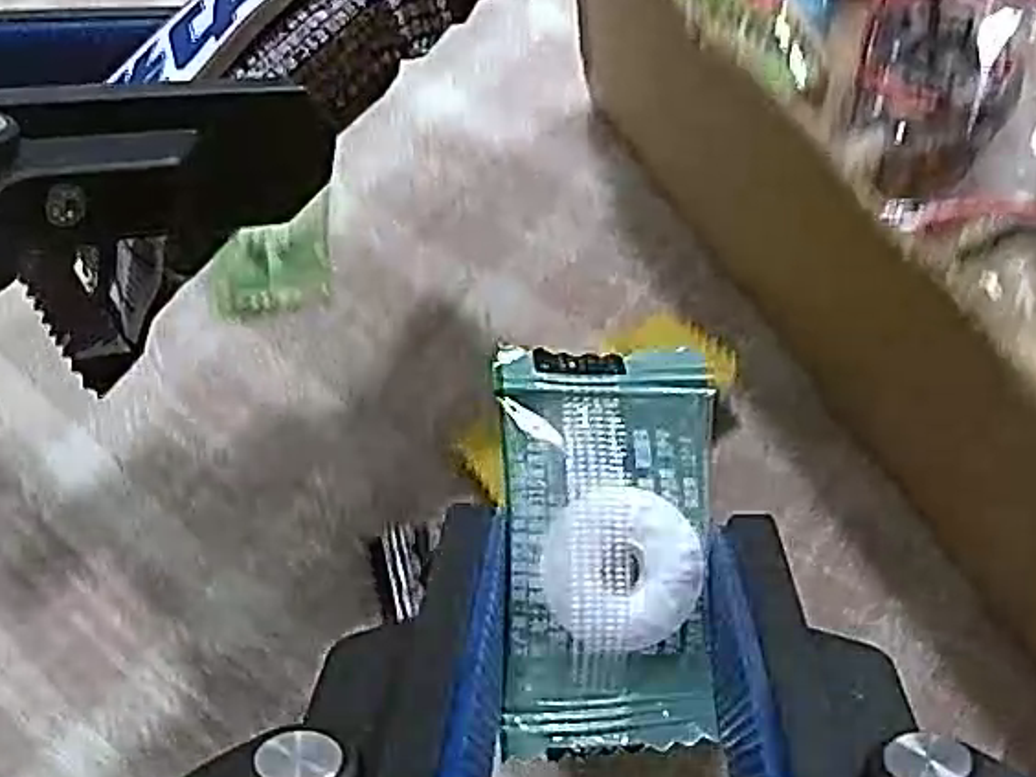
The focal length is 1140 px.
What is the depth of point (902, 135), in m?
0.201
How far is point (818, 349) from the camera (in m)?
0.191
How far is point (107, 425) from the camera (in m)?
0.208
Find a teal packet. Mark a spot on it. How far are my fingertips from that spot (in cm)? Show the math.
Where the fingertips would meet: at (601, 572), depth: about 12.9 cm
Teal packet: at (603, 434), depth: about 12.4 cm
Ahead = object depth - fingertip depth = 12.4 - 12.9 = -0.5 cm
Right of the fingertips: about 0.0 cm
Down from the fingertips: about -1.7 cm
Straight-line distance = sqrt(ahead^2 + right^2 + down^2) = sqrt((-0.5)^2 + 0.0^2 + (-1.7)^2) = 1.8 cm
